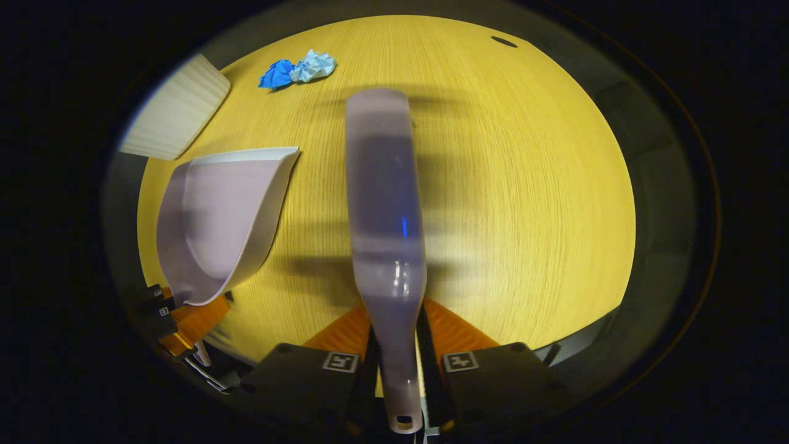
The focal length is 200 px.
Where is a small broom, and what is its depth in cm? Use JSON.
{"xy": [385, 203], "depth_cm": 8.4}
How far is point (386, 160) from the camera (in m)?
0.084
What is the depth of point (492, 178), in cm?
13.0
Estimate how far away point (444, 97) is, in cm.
12.9
